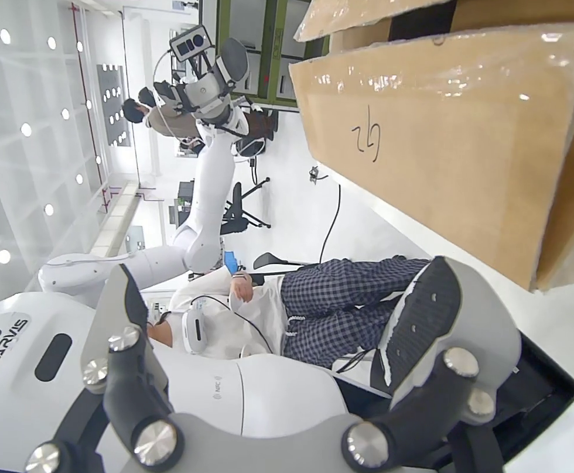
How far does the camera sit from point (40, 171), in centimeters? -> around 472.0 centimeters
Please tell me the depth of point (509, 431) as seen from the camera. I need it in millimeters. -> around 570 millimeters
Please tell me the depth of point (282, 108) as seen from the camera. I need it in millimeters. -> around 1919 millimeters
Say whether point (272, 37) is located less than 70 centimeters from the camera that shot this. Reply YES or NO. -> NO
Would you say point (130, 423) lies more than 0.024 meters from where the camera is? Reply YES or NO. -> YES
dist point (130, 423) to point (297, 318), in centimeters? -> around 104.7 centimeters
